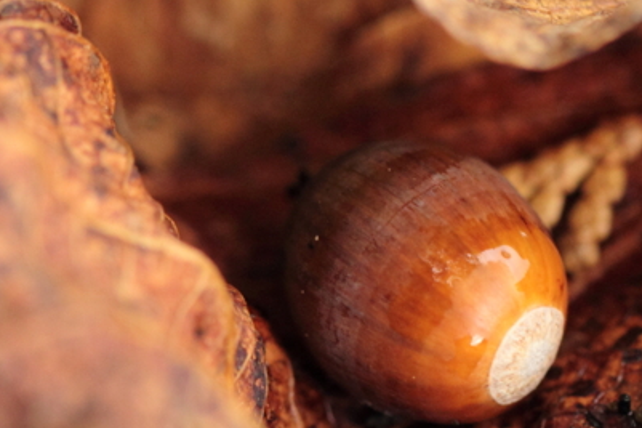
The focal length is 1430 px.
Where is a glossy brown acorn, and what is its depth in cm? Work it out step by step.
Location: (423, 282)
Opposite edges: (316, 180), (535, 387)
Size in the image = sqrt((535 - 316)^2 + (387 - 180)^2) = 301 px
True size ≈ 1.9 cm
Depth = focal length * true size / size in the image = 1430 * 1.9 / 301 = 9.0 cm
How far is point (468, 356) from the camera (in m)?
0.088
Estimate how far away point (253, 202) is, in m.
0.105
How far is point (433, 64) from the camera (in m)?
0.102
